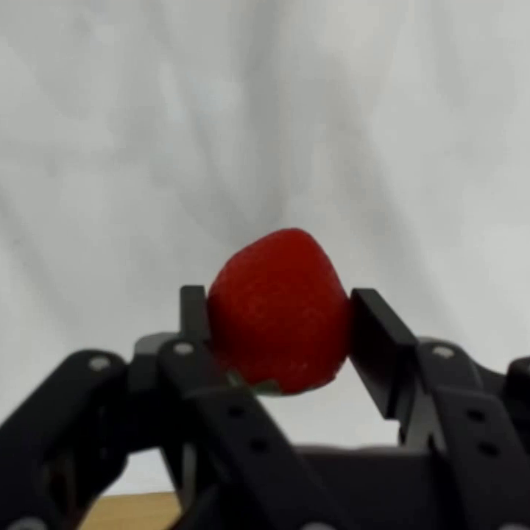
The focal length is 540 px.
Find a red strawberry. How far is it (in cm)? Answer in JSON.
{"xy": [280, 308], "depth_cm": 15.4}
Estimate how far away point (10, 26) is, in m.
0.188
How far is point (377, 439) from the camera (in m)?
0.256
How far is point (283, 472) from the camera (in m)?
0.078
